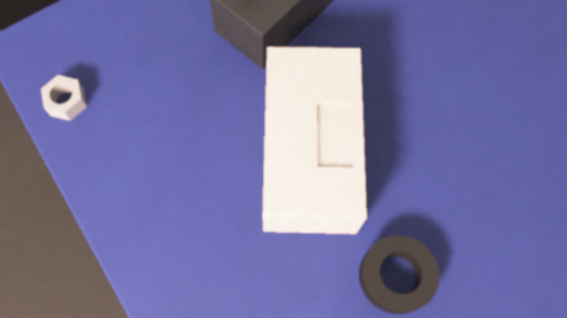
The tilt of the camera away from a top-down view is 20 deg.
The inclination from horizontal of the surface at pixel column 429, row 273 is 0 deg.
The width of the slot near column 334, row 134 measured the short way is 1.1 inches.
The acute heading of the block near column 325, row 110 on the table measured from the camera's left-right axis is 89 deg.
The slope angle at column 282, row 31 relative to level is 90 deg.
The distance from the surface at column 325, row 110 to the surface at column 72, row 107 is 8.5 inches.
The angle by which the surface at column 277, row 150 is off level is 0 deg.
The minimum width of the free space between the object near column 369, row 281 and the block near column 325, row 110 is 0.7 inches.
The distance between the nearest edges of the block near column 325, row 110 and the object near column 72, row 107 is 6.3 inches.
